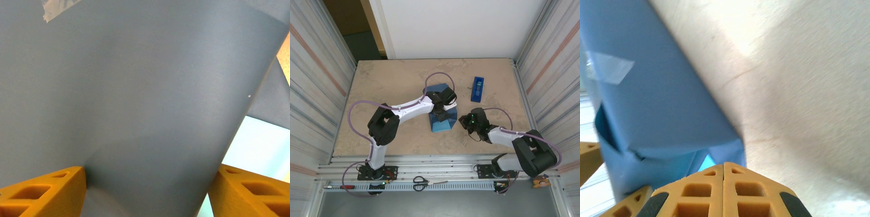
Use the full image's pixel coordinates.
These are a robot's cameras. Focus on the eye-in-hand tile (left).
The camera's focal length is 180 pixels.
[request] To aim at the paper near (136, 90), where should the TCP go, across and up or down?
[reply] 0.4 centimetres to the left / 4.3 centimetres up
